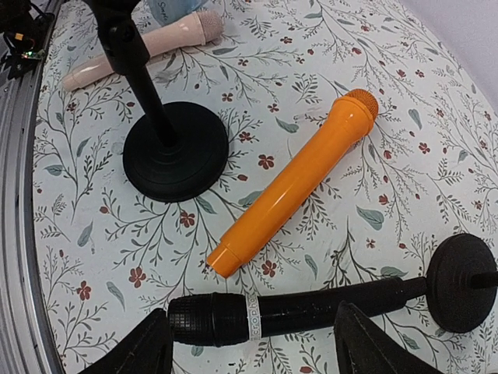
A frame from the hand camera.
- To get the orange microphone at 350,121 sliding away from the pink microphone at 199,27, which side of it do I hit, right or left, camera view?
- Left.
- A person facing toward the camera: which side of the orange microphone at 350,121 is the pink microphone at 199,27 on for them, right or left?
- Right.
